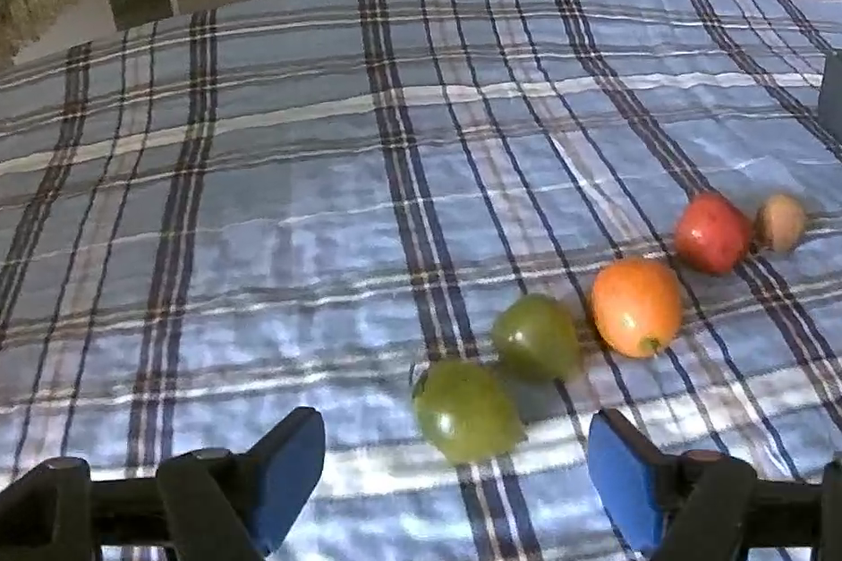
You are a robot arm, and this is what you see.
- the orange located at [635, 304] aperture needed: 3.1cm
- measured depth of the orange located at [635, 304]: 21.1cm
